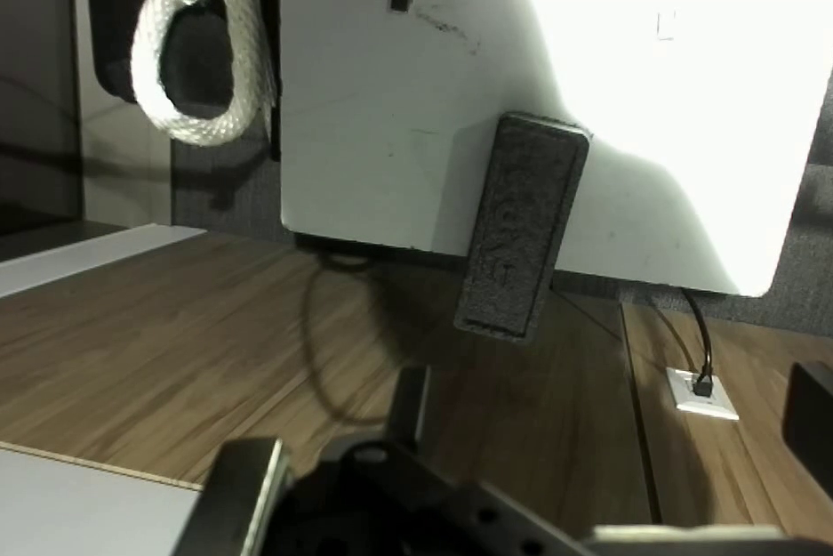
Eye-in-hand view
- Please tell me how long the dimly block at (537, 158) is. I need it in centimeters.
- Approximately 12.9 centimeters
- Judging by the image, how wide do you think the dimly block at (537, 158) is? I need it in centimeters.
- Approximately 5.0 centimeters
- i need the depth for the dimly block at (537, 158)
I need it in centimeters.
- Approximately 35.8 centimeters
